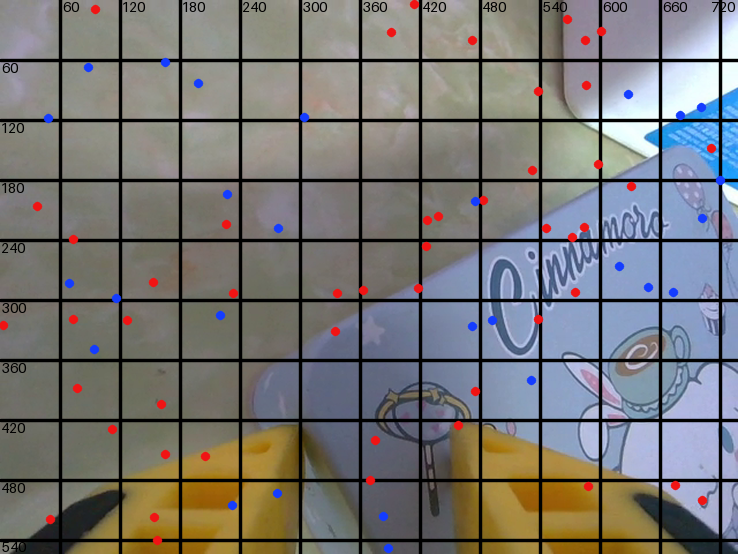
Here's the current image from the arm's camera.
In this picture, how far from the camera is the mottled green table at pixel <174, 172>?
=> Estimated at 0.160 metres.
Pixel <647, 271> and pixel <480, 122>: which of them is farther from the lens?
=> I'd go with pixel <480, 122>.
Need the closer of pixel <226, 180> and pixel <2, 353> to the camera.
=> pixel <2, 353>
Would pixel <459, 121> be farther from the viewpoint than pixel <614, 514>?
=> Yes.
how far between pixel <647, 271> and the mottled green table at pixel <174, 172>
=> Around 0.158 metres, point to point.
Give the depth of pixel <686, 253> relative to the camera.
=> Looks like 0.145 metres.
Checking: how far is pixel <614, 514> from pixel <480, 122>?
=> Around 0.205 metres.
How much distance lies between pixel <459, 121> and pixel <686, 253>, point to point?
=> 0.121 metres
